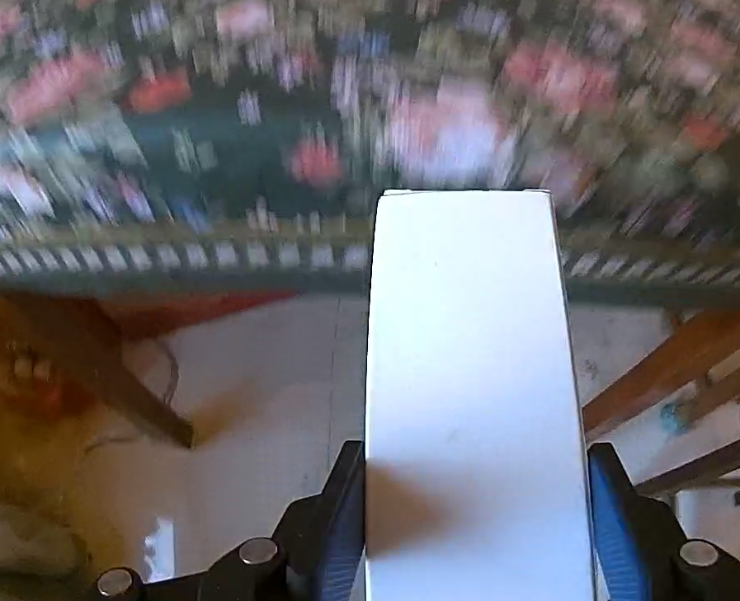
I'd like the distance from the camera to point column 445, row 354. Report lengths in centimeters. around 11.4 centimetres
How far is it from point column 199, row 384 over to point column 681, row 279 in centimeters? around 82.7 centimetres
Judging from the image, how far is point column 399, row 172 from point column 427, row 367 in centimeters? around 11.5 centimetres
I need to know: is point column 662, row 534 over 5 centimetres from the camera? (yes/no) yes
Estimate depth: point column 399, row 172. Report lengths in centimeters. around 20.6 centimetres
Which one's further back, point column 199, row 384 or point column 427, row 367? point column 199, row 384
